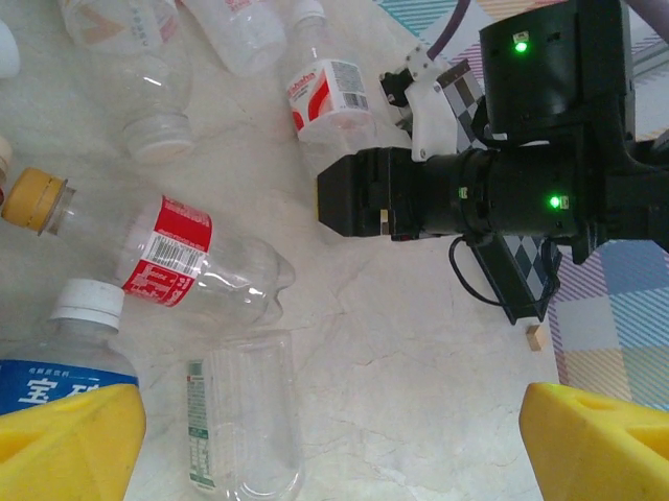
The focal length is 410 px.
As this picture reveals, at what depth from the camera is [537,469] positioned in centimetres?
8.7

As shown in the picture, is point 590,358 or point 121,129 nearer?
point 121,129

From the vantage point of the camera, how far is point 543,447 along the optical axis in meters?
0.085

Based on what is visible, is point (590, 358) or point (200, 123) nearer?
point (200, 123)

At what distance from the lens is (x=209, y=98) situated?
1.084ft

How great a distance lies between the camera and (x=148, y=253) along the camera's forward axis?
0.212 m

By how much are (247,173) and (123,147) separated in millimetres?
95

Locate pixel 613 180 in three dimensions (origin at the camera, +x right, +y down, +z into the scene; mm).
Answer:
(138, -35, 197)

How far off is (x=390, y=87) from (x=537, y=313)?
16.35 inches

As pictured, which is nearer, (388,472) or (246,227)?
(246,227)

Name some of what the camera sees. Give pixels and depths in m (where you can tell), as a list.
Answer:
- blue-label bottle [73,350]: 0.186 m
- yellow-cap bottle [167,261]: 0.217 m
- V-logo bottle [105,22]: 0.235 m
- clear bottle [246,418]
- red-and-white bottle [329,99]: 0.341 m

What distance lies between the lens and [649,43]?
0.674 meters

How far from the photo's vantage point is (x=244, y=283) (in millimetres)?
251

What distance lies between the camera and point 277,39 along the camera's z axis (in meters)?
0.318

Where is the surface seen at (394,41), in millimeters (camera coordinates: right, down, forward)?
(90, -289, 558)

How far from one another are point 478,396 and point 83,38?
50.8 centimetres

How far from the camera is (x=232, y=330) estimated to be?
0.296 meters
